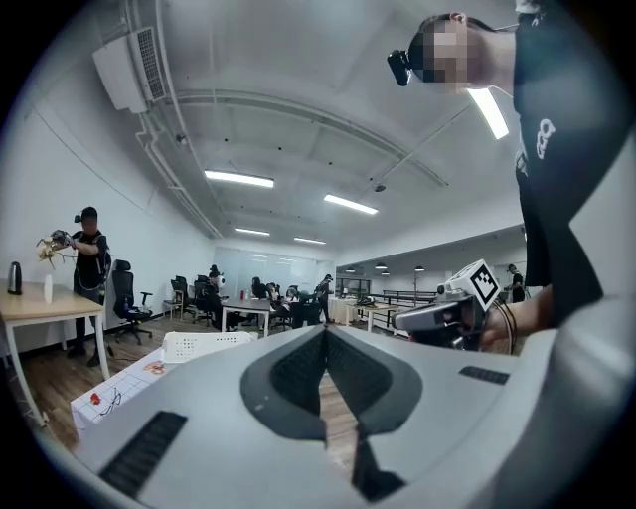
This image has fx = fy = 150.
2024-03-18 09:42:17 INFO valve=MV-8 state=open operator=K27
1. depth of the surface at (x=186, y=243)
about 11.5 feet
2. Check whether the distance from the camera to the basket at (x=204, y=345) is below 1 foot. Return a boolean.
false
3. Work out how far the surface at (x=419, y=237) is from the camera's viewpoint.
about 10.5 feet
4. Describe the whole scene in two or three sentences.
A wide fisheye view shows a large indoor room with white walls, ceiling lights, tables and office chairs, with a gripper's dark jaws in the foreground. A person in a dark top stands close on the right holding a device with a black-and-white square marker, and another person stands by a wooden-topped table on the left. More people are around tables in the background.
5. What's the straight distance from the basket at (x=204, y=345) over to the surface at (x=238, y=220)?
about 20.3 feet
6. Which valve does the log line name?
MV-8
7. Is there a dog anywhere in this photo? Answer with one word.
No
